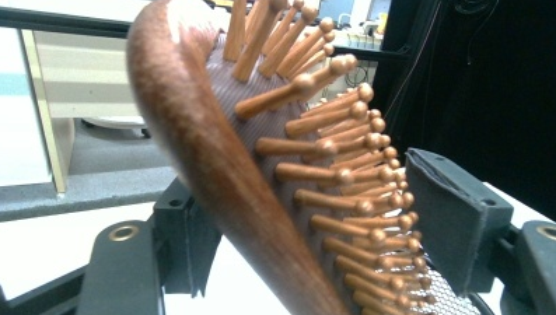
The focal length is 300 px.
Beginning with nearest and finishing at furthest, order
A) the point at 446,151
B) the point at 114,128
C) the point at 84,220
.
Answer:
the point at 84,220
the point at 446,151
the point at 114,128

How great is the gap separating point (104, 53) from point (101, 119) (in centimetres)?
66.1

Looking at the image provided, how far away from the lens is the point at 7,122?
102.0 centimetres

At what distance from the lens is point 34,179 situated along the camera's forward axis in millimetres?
1150

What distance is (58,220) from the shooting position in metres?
0.302

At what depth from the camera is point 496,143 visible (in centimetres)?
117.7

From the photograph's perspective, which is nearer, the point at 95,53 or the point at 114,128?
the point at 95,53

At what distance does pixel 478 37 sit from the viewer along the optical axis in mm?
1198

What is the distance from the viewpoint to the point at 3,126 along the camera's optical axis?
102.1 centimetres

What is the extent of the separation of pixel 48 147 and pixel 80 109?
0.581 ft

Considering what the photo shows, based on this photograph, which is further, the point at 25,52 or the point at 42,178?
the point at 42,178

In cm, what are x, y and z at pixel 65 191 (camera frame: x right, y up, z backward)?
(-84.4, -13.3, -120.7)

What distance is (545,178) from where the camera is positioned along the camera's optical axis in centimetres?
103.7

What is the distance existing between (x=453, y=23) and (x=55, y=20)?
1345 millimetres

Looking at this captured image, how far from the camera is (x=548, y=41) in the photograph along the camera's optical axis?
0.984 metres

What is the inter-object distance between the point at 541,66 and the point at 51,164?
5.871 feet

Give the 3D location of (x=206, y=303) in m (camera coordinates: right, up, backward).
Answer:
(-0.054, -0.110, -0.231)
